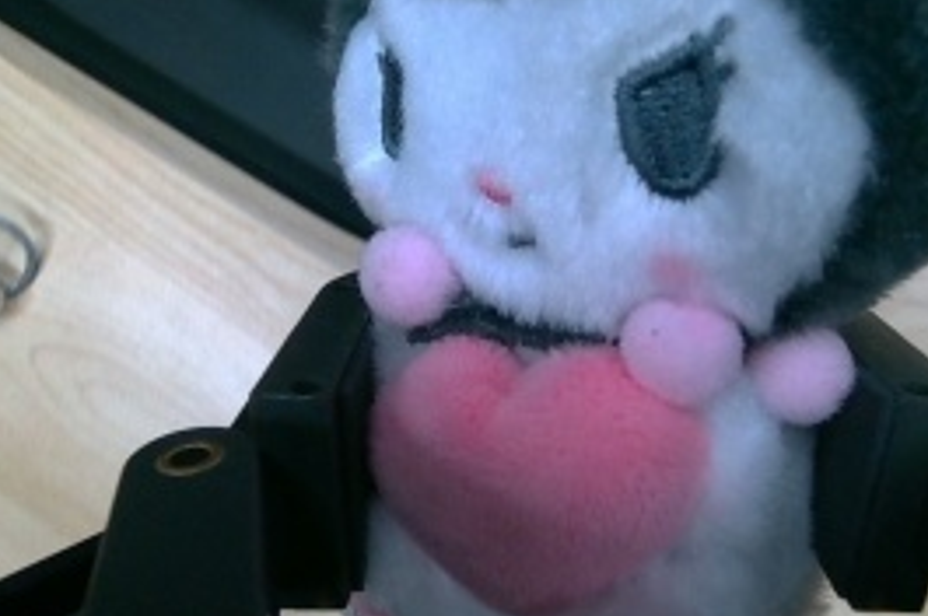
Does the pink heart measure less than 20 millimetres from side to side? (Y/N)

N.

